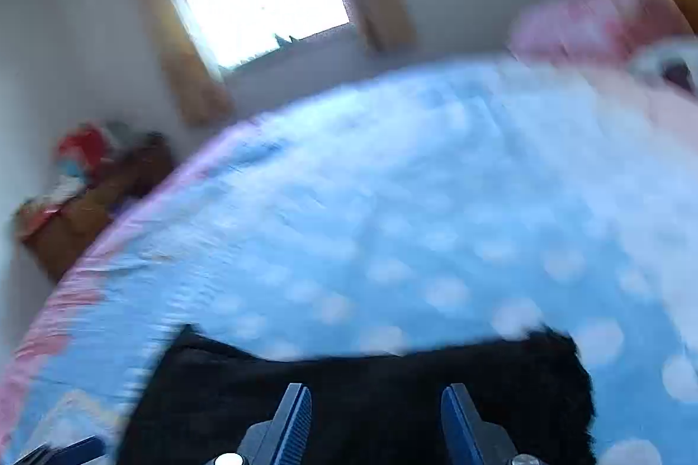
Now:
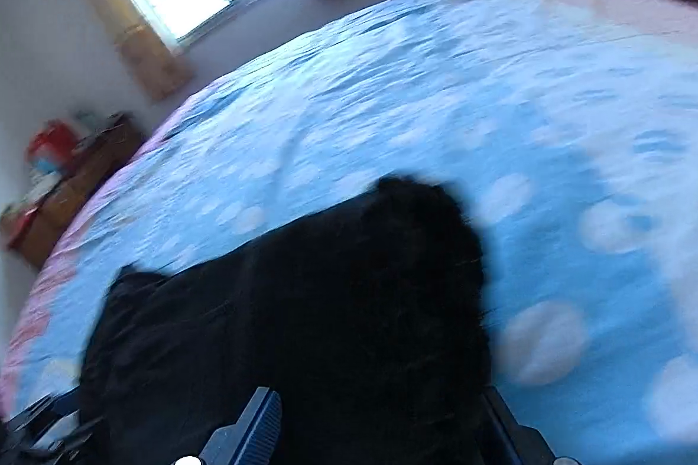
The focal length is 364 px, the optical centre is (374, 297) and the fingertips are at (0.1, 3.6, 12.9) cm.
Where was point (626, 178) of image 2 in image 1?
[697, 334]
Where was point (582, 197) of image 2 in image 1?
[662, 349]
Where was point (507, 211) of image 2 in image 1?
[599, 351]
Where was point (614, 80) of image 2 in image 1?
[680, 218]
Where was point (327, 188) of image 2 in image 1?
[411, 290]
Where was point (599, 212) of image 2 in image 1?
[677, 365]
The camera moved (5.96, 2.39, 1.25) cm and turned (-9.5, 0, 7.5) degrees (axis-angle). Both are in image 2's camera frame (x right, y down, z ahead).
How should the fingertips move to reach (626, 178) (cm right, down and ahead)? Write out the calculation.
Match in image 1: (697, 334)
Lens distortion: too large to triangulate
Depth by eye ≈ 11.4 cm
Right of the camera ≈ 10.2 cm
Down from the camera ≈ -4.8 cm
From the fingertips = (right, down, depth) - fingertips = (10.2, -4.8, 11.4) - (0.1, 3.6, 12.9) = (10.1, -8.4, -1.5) cm
Is that point where the fingertips would close? no
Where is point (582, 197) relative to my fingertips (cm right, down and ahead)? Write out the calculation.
Match in image 1: (662, 349)
Lens distortion: too large to triangulate
Depth by eye ≈ 12.2 cm
Right of the camera ≈ 8.2 cm
Down from the camera ≈ -3.9 cm
From the fingertips = (right, down, depth) - fingertips = (8.2, -3.9, 12.2) - (0.1, 3.6, 12.9) = (8.1, -7.5, -0.7) cm
Is that point where the fingertips would close? no
